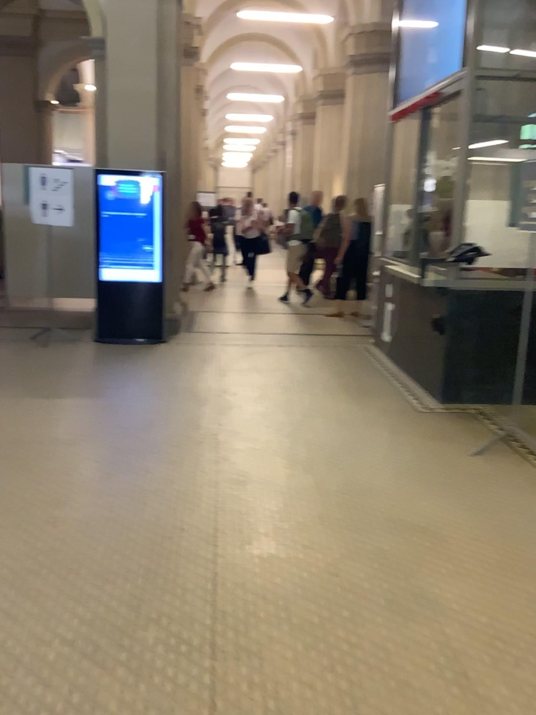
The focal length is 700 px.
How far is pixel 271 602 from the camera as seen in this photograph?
266cm

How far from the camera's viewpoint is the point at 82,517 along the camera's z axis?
329 centimetres

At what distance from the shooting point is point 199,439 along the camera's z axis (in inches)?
174

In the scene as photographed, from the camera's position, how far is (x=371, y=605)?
2662mm

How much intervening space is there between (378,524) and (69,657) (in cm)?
158

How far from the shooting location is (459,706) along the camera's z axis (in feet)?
7.03

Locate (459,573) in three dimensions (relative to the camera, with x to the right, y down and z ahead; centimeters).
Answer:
(80, 90, 292)

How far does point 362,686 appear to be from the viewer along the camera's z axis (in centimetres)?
222

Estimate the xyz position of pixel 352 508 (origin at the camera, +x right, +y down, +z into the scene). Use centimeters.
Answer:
(42, 75, 351)

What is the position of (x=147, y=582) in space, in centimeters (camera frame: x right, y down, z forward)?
(-47, 88, 276)

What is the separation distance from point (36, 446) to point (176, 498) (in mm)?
1137

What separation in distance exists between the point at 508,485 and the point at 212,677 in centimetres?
223

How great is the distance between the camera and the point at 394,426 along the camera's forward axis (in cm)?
485

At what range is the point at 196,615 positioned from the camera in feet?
8.38

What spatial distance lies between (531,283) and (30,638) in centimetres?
334

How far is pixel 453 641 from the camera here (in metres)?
2.46
